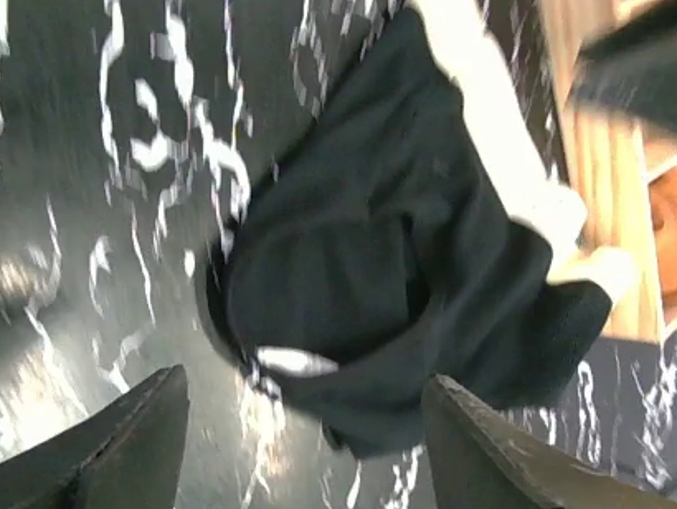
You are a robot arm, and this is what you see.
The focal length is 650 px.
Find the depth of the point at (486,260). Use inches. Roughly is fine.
~14 in
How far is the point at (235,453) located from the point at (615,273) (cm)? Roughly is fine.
~28 cm
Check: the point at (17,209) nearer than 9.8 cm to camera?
no
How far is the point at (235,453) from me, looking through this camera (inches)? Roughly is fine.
~11 in
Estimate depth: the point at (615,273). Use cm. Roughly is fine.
~43 cm
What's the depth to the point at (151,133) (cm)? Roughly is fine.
~26 cm
